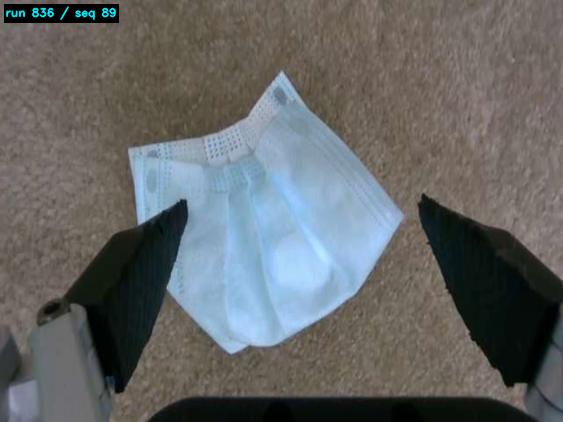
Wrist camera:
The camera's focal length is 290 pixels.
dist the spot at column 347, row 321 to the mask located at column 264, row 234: 61 millimeters
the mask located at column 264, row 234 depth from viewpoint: 139 millimeters
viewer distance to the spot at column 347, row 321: 157 millimeters
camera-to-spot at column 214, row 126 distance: 140 millimeters
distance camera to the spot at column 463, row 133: 169 millimeters
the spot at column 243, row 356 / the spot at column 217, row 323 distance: 19 millimeters
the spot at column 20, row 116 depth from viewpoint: 123 millimeters
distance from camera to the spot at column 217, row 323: 140 millimeters
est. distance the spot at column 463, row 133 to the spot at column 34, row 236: 226 millimeters
